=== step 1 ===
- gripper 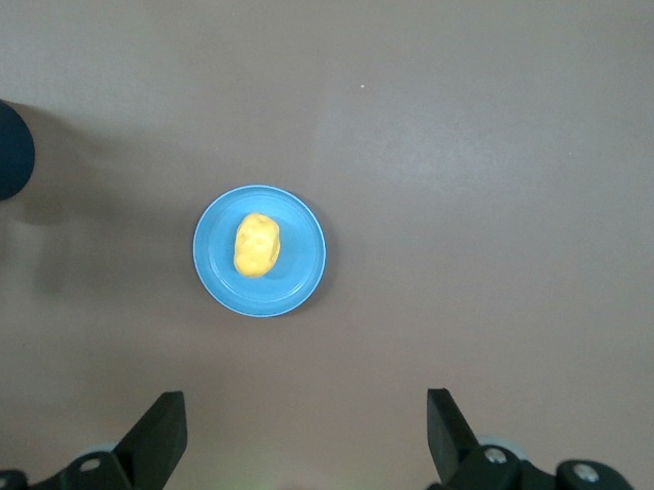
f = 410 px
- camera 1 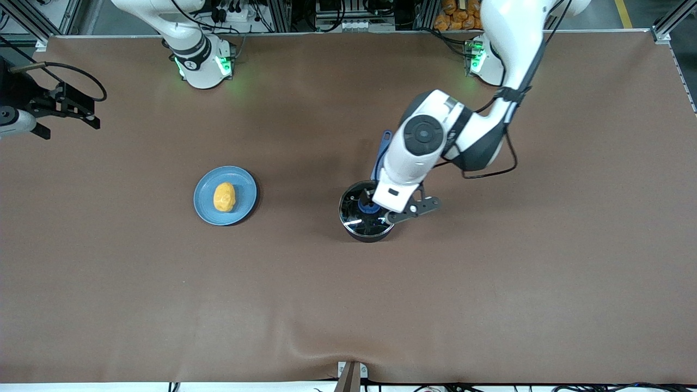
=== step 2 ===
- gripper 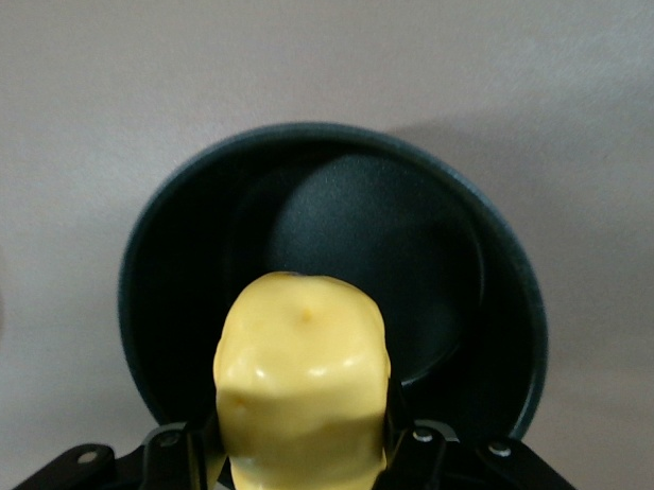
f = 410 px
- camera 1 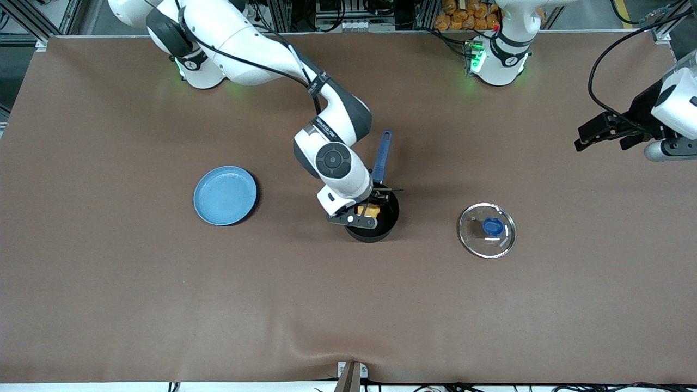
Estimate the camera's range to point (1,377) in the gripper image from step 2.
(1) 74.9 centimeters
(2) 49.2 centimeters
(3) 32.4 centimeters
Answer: (3) 32.4 centimeters
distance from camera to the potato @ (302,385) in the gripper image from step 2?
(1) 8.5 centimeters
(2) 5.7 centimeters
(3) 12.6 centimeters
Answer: (3) 12.6 centimeters
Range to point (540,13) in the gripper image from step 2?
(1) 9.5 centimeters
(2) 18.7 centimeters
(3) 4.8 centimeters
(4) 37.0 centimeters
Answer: (2) 18.7 centimeters
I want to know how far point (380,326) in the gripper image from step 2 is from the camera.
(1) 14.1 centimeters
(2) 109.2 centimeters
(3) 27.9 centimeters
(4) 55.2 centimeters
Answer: (1) 14.1 centimeters
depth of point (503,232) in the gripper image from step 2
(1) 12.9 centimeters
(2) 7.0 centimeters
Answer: (1) 12.9 centimeters
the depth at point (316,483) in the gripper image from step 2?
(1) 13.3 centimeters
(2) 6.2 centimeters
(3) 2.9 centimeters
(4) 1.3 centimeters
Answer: (1) 13.3 centimeters
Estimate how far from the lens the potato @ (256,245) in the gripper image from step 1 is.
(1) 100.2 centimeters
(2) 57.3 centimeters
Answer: (2) 57.3 centimeters
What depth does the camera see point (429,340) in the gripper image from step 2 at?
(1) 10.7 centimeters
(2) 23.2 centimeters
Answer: (2) 23.2 centimeters
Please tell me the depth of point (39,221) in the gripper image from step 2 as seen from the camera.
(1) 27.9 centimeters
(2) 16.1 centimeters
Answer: (1) 27.9 centimeters
